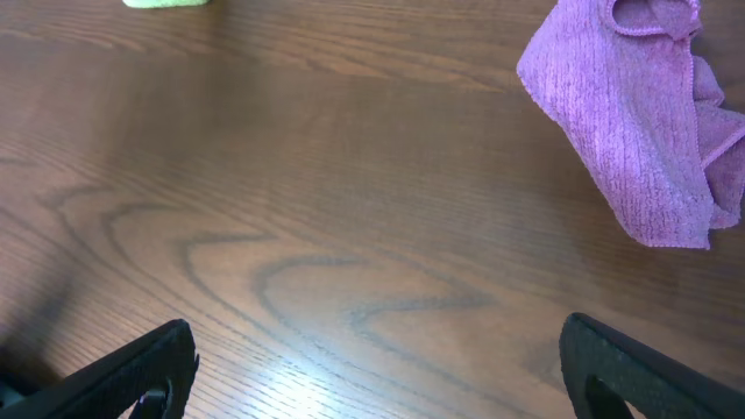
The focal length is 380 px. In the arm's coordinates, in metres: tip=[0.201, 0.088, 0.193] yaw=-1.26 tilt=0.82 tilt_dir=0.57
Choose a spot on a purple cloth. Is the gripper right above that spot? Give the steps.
Purple cloth: pixel (617, 80)
Spot straight below the gripper: (441, 349)
Gap right in the image ≈ 0.130 m
Gap up in the image ≈ 0.167 m
Image right, in the arm's axes = (cos(yaw), sin(yaw)) = (cos(-1.26), sin(-1.26)) = (0.306, -0.952)
Image up, in the arm's axes = (-sin(yaw), cos(yaw)) = (0.952, 0.306)
Move = gap right * image right + gap up * image up = 0.130 * (0.306, -0.952) + 0.167 * (0.952, 0.306) = (0.199, -0.073) m
New position = tip + move = (0.201, 0.088) + (0.199, -0.073) = (0.400, 0.015) m
Length of the move = sqrt(0.199^2 + (-0.073)^2) = 0.212 m
Lined up (within 0.02 m)? 0.212 >= 0.02, so no
